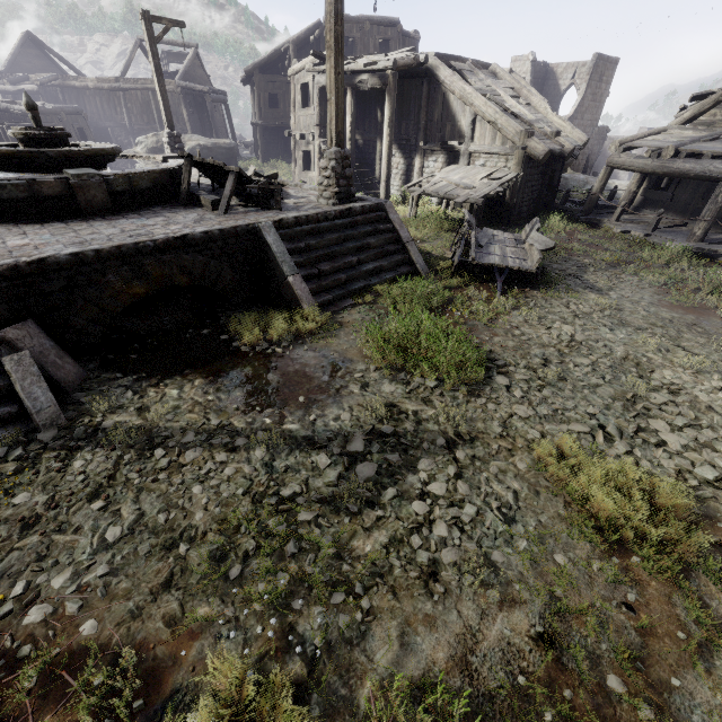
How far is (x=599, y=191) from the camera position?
14805mm

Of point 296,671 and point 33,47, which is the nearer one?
point 296,671

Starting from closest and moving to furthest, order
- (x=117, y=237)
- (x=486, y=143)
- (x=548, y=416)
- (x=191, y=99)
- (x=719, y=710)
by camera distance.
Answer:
(x=719, y=710)
(x=548, y=416)
(x=117, y=237)
(x=486, y=143)
(x=191, y=99)

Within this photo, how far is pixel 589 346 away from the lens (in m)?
6.68

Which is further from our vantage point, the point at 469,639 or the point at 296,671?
the point at 469,639

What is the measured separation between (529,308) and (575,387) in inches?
114

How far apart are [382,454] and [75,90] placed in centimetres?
4015

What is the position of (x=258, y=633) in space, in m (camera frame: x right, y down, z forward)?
(-0.80, 2.13, 2.82)

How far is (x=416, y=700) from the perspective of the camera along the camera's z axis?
2.55m

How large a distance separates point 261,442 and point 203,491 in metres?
0.84

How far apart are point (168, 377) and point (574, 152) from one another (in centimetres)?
1769

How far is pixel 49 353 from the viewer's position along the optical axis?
5.12 metres

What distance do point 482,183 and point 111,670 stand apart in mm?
15187

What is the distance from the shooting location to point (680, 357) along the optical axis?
21.2 feet

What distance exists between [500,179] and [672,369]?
1007cm

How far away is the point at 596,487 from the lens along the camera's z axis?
151 inches

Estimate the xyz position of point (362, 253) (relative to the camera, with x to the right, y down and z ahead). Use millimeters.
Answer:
(41, -2597, 8703)

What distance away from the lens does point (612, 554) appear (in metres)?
3.43

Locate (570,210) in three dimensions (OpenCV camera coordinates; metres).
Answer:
(9.14, -6.58, 15.77)

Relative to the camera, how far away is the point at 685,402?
5387 millimetres

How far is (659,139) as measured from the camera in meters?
13.4

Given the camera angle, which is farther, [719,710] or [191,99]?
[191,99]

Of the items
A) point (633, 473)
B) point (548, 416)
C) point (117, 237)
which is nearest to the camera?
point (633, 473)
